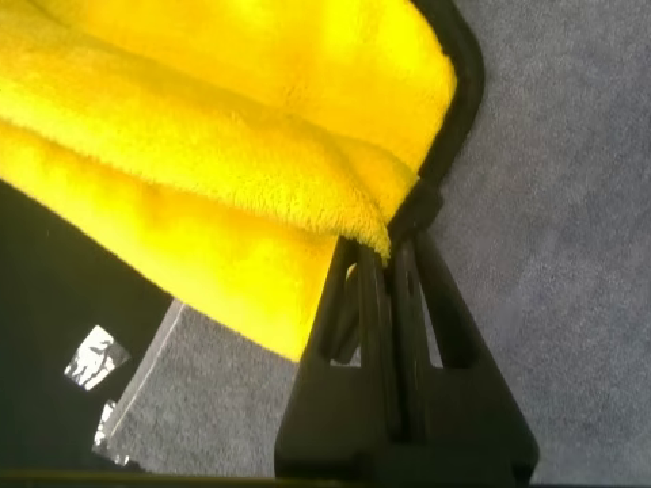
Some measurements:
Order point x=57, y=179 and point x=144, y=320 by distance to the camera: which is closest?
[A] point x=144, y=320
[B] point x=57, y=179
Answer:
[B] point x=57, y=179
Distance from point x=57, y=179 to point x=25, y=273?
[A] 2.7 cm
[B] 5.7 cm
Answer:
[B] 5.7 cm
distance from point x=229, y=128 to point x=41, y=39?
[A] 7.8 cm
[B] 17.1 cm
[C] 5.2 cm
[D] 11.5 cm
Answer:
[A] 7.8 cm
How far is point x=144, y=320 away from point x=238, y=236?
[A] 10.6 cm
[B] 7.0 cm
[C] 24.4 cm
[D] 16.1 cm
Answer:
[B] 7.0 cm
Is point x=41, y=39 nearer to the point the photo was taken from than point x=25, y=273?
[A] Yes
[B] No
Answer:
[A] Yes
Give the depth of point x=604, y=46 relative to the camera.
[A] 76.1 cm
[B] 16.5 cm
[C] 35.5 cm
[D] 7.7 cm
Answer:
[B] 16.5 cm
